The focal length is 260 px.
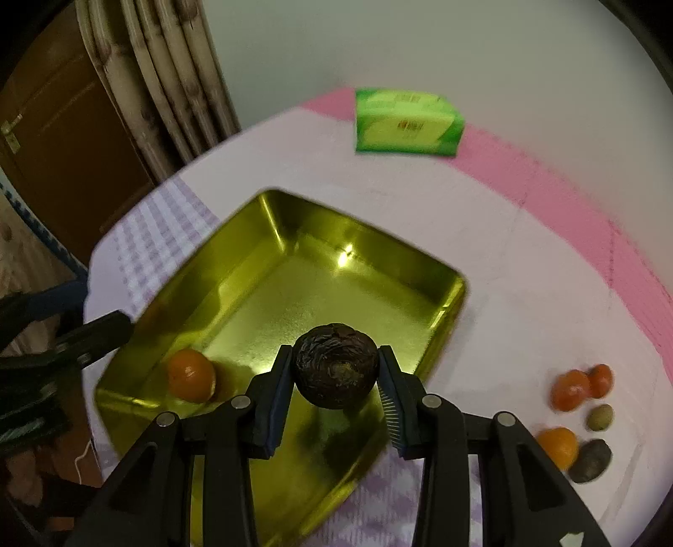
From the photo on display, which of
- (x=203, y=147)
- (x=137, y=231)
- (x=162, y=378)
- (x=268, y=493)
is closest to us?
(x=268, y=493)

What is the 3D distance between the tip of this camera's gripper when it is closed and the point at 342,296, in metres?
0.073

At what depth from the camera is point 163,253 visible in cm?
24.2

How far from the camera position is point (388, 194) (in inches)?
9.93

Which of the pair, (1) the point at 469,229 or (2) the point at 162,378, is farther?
(1) the point at 469,229

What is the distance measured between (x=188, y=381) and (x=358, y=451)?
11.7cm

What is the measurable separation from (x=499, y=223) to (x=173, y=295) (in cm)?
30.3

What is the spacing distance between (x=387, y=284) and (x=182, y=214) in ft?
0.828

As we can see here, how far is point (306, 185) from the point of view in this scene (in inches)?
10.59

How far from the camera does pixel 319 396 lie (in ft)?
0.339

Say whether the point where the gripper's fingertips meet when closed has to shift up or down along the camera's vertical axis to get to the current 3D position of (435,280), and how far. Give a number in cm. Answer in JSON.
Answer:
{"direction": "up", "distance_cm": 4.0}

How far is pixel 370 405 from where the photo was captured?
155mm

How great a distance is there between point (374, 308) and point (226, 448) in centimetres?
14.9

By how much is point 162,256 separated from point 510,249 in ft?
1.186

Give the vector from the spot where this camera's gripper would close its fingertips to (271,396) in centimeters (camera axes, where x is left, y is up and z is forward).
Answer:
(2.3, -0.1, -4.8)

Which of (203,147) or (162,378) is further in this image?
(203,147)

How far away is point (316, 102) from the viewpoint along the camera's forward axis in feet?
1.325

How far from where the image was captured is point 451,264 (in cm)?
20.5

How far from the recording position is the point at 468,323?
17.7cm

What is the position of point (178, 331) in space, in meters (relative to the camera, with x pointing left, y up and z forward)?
(0.125, -0.037, 0.178)

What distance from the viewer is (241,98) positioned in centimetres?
74.9

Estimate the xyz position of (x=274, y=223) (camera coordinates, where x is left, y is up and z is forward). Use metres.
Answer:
(0.053, 0.054, 0.218)

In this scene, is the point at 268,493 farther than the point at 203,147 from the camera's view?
No

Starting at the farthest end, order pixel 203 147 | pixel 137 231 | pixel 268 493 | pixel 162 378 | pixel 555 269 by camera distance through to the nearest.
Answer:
pixel 203 147 → pixel 137 231 → pixel 555 269 → pixel 162 378 → pixel 268 493

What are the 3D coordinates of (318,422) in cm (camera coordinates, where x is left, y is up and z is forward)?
(1.1, -8.9, 15.2)

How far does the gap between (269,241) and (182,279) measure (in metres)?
0.085

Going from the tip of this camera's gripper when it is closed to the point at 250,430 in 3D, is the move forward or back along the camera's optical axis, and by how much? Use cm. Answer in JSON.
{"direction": "back", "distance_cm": 6.1}
